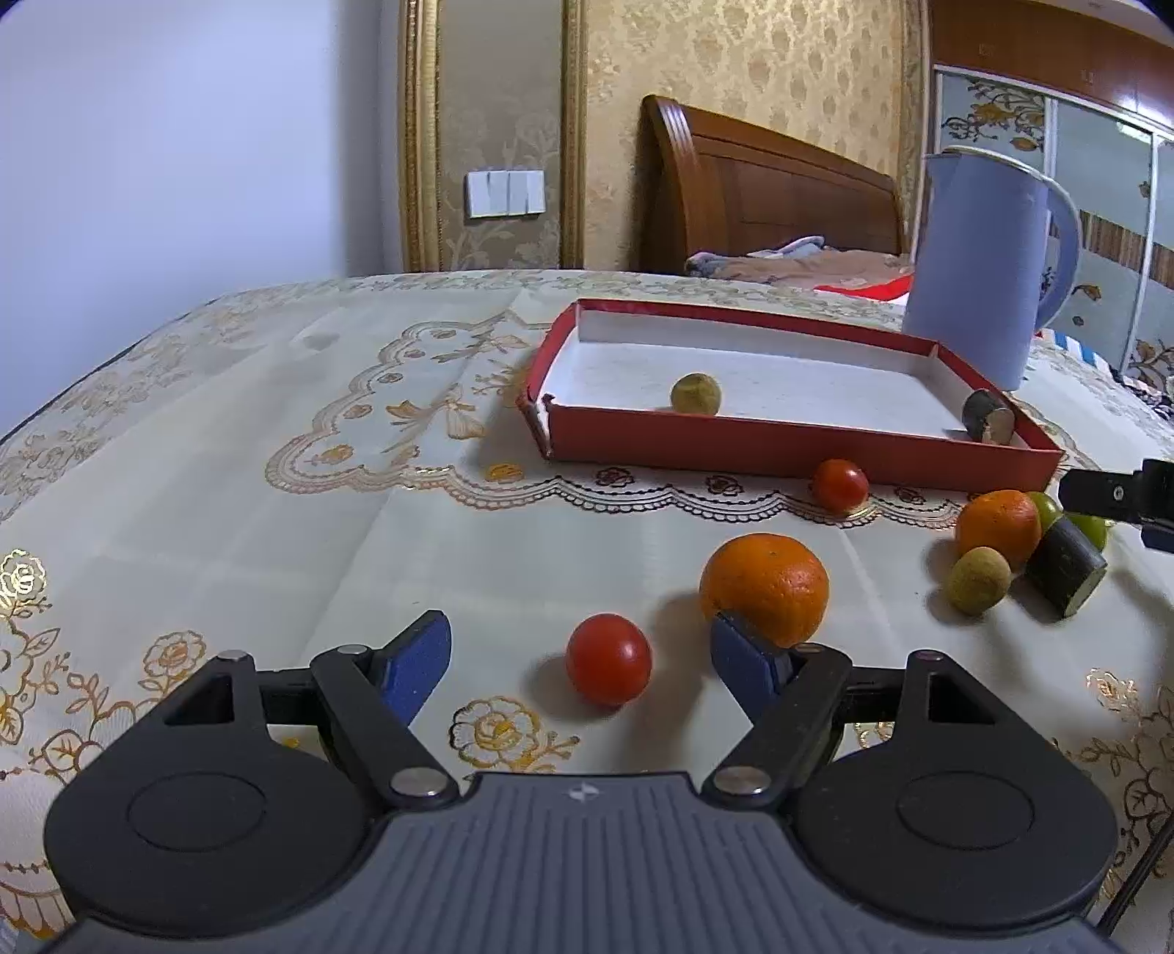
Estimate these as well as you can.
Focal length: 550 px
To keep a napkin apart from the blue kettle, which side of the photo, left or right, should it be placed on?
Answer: left
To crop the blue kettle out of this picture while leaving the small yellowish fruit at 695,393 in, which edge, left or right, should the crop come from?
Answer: right
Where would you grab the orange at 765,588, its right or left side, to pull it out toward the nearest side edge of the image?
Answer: right
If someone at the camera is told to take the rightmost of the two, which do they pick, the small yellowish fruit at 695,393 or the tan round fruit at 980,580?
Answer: the tan round fruit
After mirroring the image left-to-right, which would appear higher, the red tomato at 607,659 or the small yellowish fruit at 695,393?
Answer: the small yellowish fruit
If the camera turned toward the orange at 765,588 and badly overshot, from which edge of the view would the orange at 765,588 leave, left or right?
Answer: left
